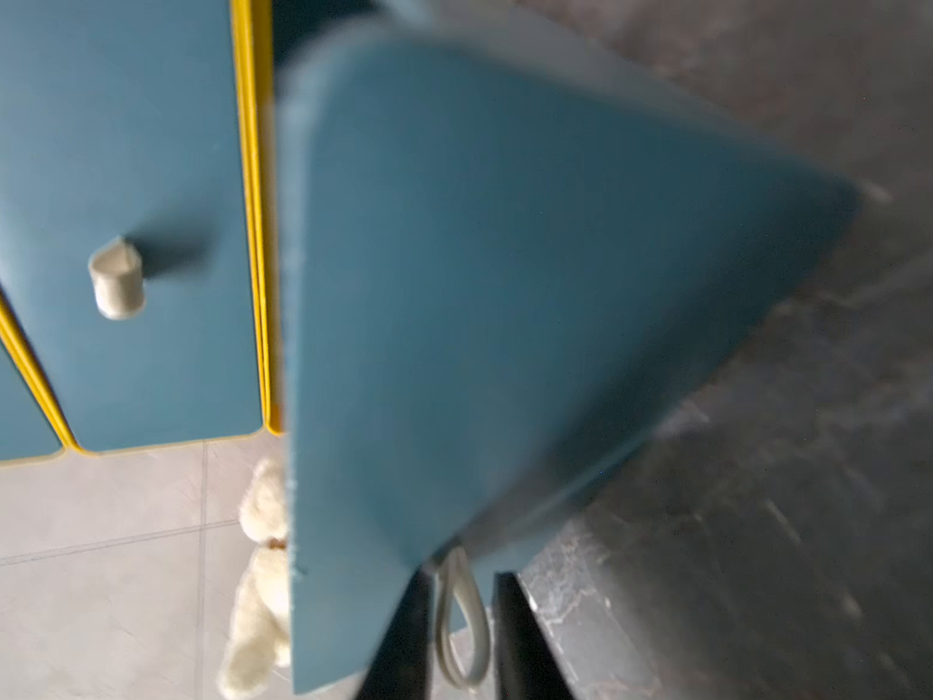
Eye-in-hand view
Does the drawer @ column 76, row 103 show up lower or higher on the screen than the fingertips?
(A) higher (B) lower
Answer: (A) higher
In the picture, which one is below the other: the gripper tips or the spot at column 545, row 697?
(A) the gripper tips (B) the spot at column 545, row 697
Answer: (B) the spot at column 545, row 697
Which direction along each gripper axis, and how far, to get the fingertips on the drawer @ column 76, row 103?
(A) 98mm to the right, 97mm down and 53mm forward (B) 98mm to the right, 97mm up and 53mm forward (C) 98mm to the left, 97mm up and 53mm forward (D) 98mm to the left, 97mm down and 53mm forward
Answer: (C) 98mm to the left, 97mm up and 53mm forward
